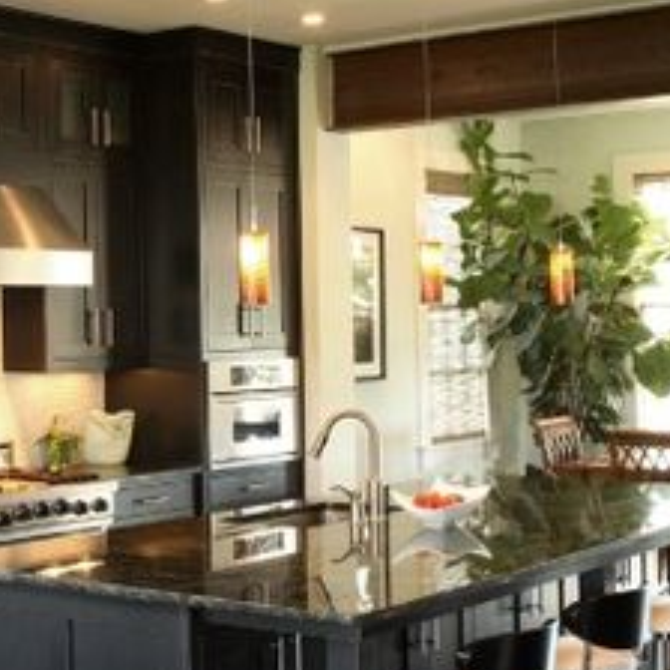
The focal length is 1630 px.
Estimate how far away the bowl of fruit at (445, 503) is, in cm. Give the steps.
Opposite edges: (389, 495), (488, 495)
Real span ≈ 30.8 cm
Apparent span = 488 - 389 = 99 px
Distance from the camera = focal length * real span / apparent span = 1630 * 30.8 / 99 = 507.1 cm
